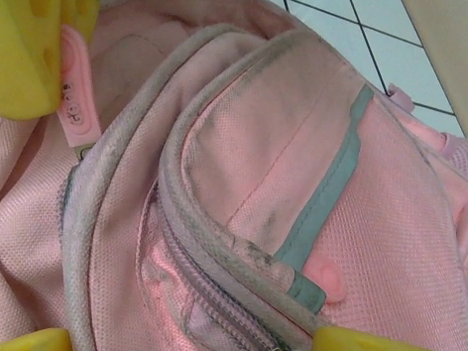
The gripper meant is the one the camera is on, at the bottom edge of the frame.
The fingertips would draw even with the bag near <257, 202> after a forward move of 0.04 m.
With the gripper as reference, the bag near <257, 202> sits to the right.
